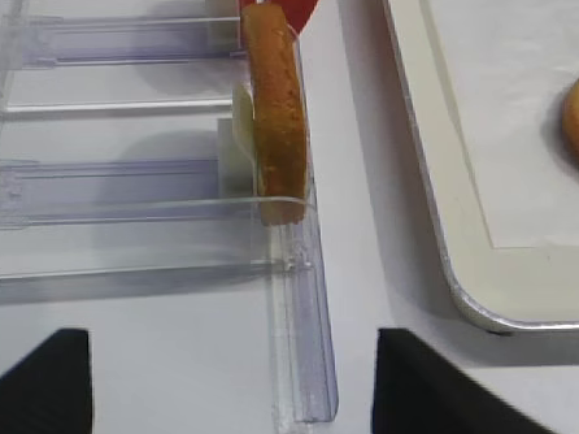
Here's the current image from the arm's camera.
the cream rectangular tray at (539, 287) camera depth: 299 millimetres
the cream rectangular tray at (539, 287) horizontal offset from tool tip: 145 millimetres right
